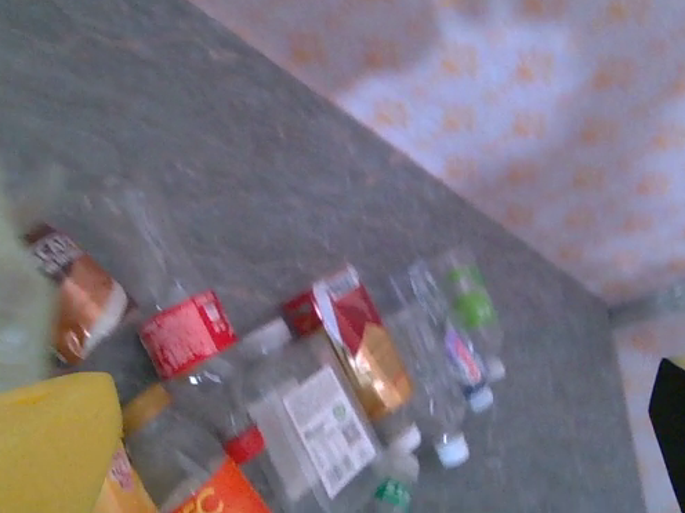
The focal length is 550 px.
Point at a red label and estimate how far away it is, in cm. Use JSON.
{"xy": [187, 334], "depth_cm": 39.1}
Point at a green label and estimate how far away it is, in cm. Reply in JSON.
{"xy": [392, 493], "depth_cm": 46.6}
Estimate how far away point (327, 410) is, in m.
0.453
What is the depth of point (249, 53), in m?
0.658
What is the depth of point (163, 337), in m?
0.390
